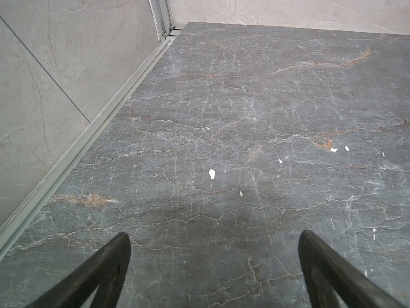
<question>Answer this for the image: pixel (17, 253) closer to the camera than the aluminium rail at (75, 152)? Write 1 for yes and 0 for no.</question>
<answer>1</answer>
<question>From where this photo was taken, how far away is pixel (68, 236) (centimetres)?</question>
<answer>15.8 cm</answer>
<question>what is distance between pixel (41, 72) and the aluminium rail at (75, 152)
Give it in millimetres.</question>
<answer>107 mm</answer>
